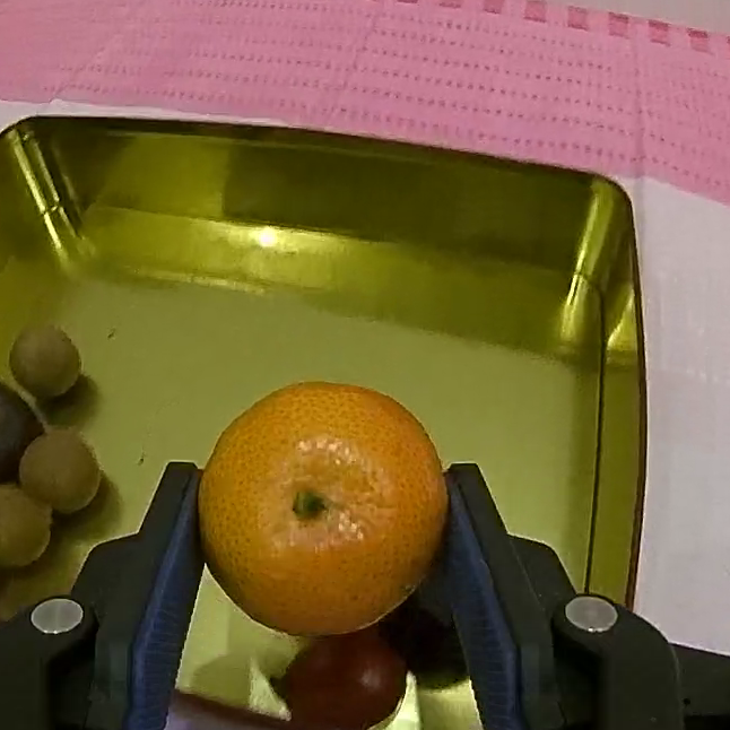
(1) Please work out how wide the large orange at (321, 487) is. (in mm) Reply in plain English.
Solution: The width across the large orange at (321, 487) works out to 38 millimeters.
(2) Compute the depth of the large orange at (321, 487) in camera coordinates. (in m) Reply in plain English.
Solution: Measured from the camera, the large orange at (321, 487) is 0.099 meters away.
